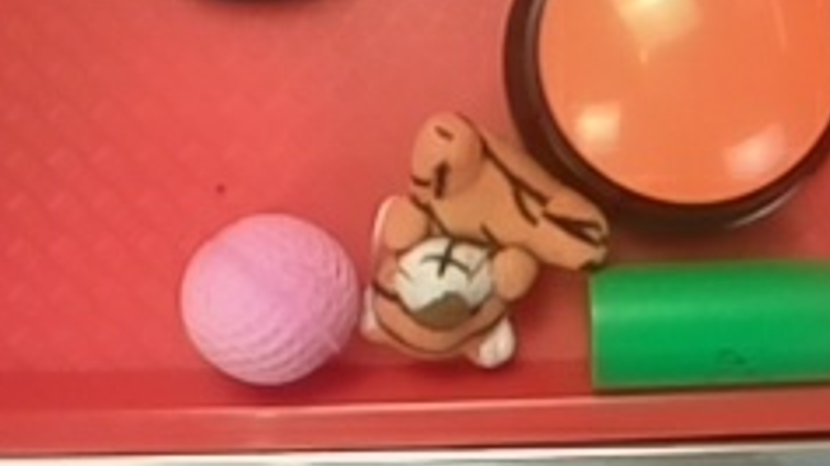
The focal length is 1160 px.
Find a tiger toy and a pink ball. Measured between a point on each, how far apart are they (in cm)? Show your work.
Tiger toy: pixel (471, 247), depth ~ 27.2 cm
Pink ball: pixel (274, 299), depth ~ 26.4 cm
Gap across the image ~ 4.6 cm
Depth gap = 27.2 - 26.4 = 0.8 cm
Total distance = sqrt(gap across the image**2 + depth gap**2) = sqrt(4.6**2 + 0.8**2) = 4.7 cm
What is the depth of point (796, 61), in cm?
27.2
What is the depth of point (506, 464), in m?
0.286
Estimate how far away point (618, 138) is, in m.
0.270
